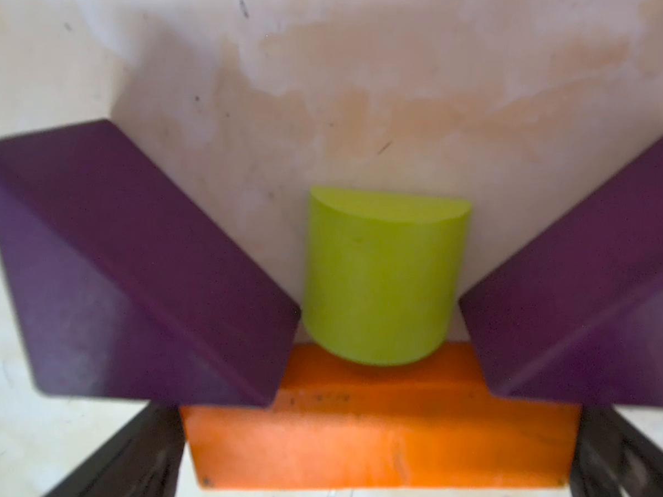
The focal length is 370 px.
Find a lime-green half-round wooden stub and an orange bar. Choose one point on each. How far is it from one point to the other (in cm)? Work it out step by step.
Lime-green half-round wooden stub: pixel (385, 239), depth: about 6.8 cm
Orange bar: pixel (359, 426), depth: about 8.2 cm
Offset in the image plane: about 4.0 cm
Depth offset = 8.2 - 6.8 = 1.4 cm
Total distance = sqrt(offset in the image plane^2 + depth offset^2) = sqrt(4.0^2 + 1.4^2) = 4.2 cm
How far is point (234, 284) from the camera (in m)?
0.077
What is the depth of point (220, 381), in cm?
6.2
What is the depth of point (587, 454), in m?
0.085
